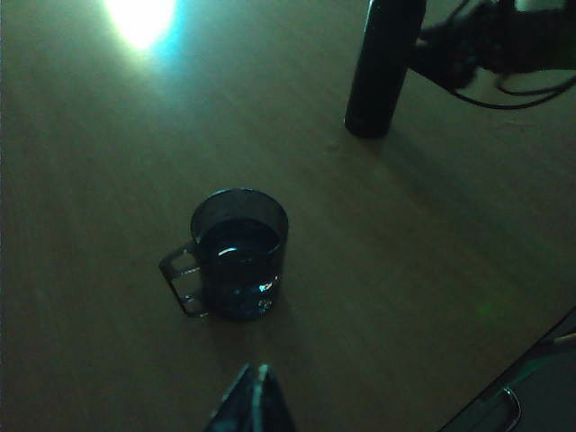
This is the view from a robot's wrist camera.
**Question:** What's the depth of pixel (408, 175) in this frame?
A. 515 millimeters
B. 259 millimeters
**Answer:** A. 515 millimeters

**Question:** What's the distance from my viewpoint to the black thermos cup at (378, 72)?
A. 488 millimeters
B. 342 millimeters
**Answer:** A. 488 millimeters

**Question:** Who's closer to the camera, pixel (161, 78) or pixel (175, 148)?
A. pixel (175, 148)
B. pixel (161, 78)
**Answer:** A. pixel (175, 148)

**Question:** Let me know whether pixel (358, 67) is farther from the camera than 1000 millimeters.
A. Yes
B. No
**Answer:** B. No

